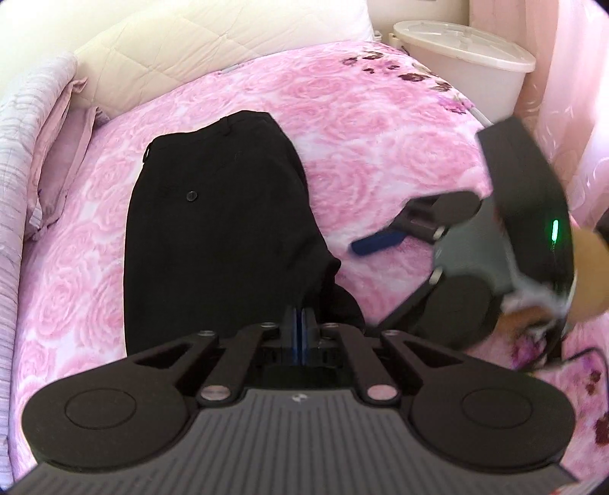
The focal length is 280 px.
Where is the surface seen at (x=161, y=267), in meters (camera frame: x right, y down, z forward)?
(-0.149, 0.016, 0.269)

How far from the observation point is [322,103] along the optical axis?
16.33 inches

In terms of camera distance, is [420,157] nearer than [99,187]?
Yes

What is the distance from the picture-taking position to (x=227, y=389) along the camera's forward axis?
6.3cm

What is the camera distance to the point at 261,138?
33.3cm

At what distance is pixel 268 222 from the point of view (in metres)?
0.269

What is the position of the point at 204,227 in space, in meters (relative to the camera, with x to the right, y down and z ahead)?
(-0.106, -0.026, 0.286)

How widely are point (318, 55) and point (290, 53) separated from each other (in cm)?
8.3

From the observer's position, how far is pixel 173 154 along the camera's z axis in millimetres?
353

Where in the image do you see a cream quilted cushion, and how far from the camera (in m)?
[209, 42], 0.536 m

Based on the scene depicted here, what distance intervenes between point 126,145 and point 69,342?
421 millimetres

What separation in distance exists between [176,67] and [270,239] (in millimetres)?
628

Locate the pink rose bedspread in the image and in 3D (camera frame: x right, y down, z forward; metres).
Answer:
(381,152), at (0.093, -0.120, 0.325)

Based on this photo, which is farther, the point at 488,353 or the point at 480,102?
the point at 480,102

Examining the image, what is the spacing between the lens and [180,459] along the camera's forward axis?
3.9 centimetres

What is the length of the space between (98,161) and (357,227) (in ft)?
1.925

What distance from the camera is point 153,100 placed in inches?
23.22

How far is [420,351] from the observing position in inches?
3.31

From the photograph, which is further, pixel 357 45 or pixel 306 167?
pixel 357 45

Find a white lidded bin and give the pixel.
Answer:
(468, 57)
